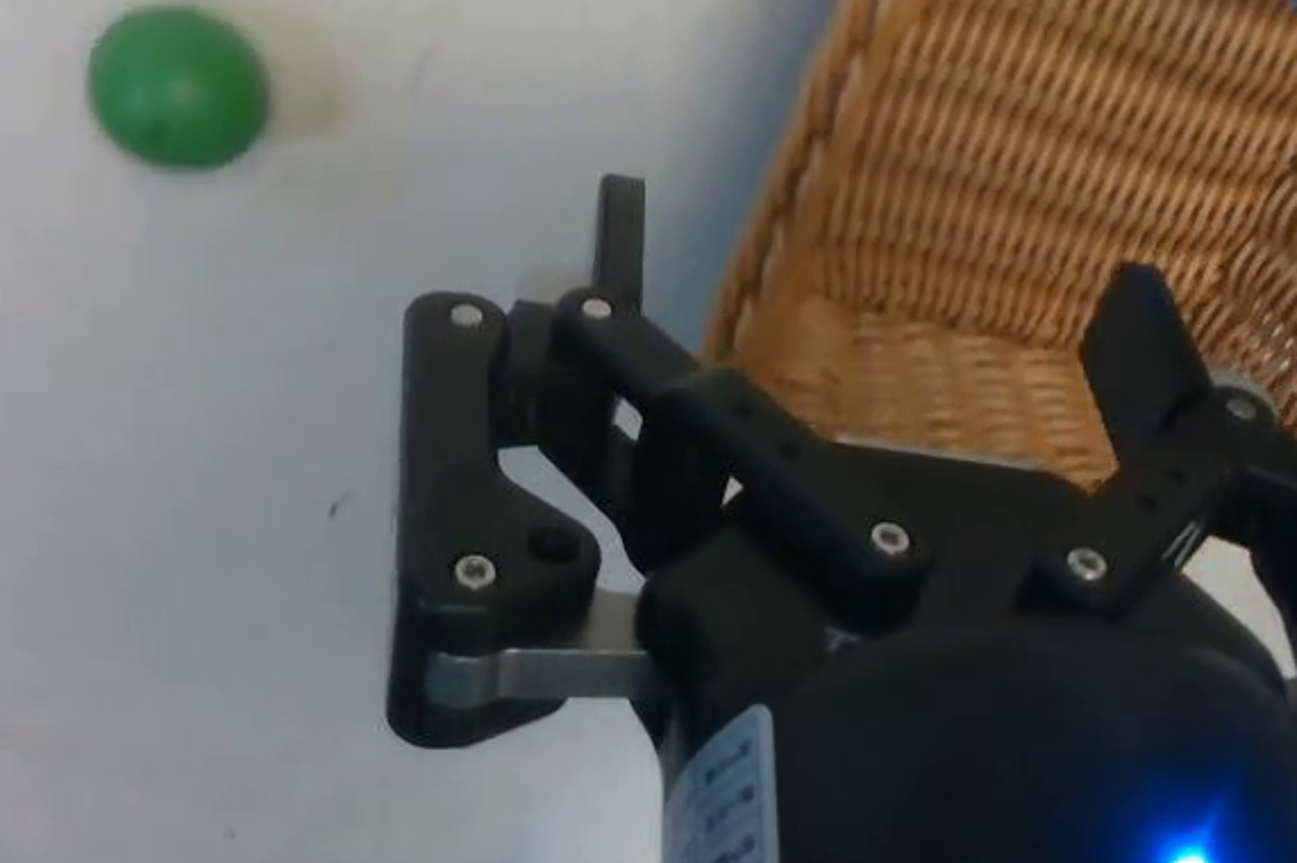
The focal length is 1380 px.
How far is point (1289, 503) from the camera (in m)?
0.17
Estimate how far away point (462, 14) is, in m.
0.38
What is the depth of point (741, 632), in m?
0.13
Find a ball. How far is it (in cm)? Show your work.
Position in the image: (180, 85)
Endpoints: (178, 5), (178, 169)
Span in the image = 169 − 5 = 164 px
Physical span ≈ 4.1 cm
Distance = focal length × physical span ÷ span in the image = 1380 × 4.1 ÷ 164 = 34.5 cm
